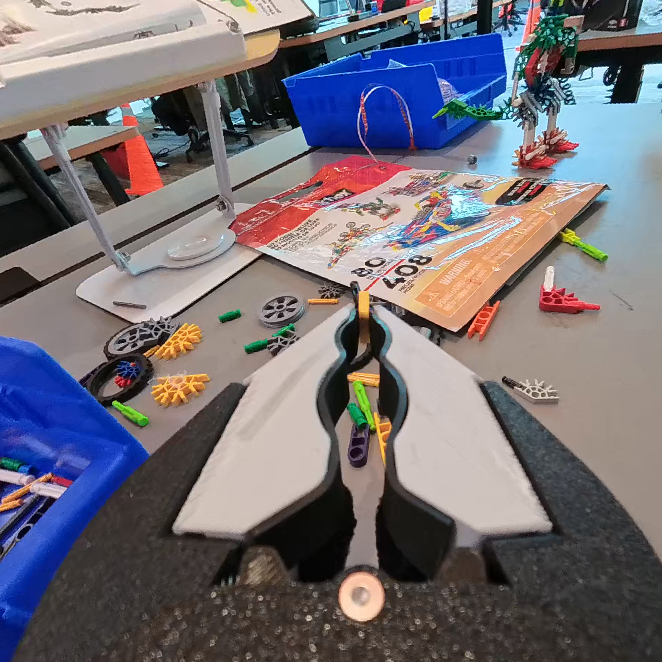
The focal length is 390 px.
Pixel <643, 307> vs pixel <632, 163>: is the first one farther from the camera? Yes or no? no
Tell me the distance from the viewpoint to pixel <71, 81>. Answer in metres. about 0.294 m
What's the depth to pixel <480, 428>? Answer in metres. about 0.078 m
